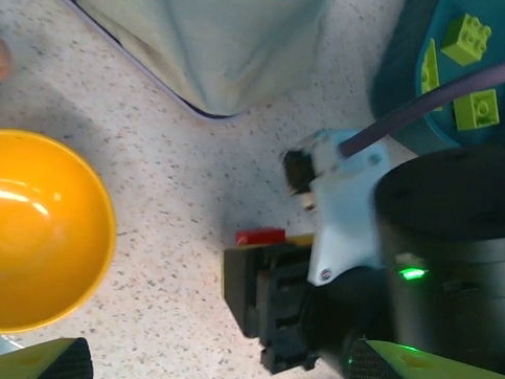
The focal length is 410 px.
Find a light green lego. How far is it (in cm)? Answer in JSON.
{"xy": [467, 36], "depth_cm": 36.5}
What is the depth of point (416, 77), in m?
0.298
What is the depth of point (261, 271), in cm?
20.5
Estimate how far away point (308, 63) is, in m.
0.287
